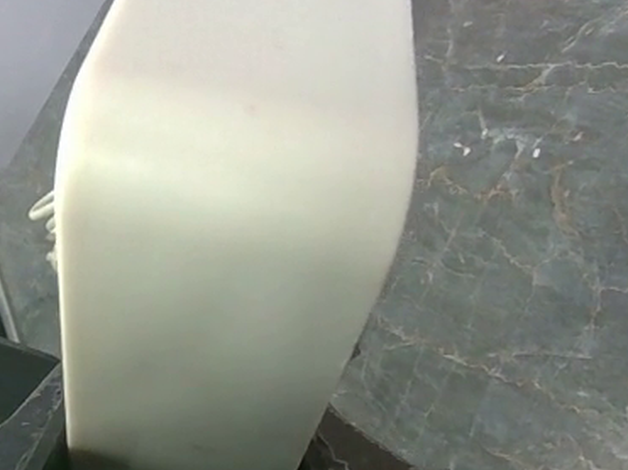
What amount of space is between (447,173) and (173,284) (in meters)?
0.273

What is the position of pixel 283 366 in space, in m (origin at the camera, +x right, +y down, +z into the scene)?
(-0.003, 0.013, 0.074)

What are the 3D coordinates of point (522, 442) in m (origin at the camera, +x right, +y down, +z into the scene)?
(0.070, 0.072, 0.261)

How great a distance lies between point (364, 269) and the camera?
65 millimetres

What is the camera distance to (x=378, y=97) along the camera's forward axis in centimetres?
6.6

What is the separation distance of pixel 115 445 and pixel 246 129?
0.155ft

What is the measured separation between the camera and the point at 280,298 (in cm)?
6.7

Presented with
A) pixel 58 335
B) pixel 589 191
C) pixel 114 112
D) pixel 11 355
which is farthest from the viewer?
pixel 58 335

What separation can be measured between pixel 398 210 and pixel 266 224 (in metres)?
0.011

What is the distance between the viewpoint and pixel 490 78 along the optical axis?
333 millimetres

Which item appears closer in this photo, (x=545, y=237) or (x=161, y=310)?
(x=161, y=310)

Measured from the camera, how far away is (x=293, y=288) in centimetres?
6.6

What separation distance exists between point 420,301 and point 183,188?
0.258 meters

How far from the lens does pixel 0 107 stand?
73.9 centimetres

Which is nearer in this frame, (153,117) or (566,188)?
(153,117)

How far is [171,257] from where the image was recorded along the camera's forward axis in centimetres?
6.3

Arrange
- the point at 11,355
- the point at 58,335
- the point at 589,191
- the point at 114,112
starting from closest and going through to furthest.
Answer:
the point at 114,112
the point at 11,355
the point at 589,191
the point at 58,335

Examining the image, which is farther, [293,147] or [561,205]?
[561,205]

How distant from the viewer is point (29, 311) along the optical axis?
54.2 centimetres

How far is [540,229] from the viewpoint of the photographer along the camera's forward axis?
28.9 cm

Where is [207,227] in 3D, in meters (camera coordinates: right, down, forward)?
(-0.009, -0.001, 0.061)

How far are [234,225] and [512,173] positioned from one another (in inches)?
10.25

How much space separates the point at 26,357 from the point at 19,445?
0.080m
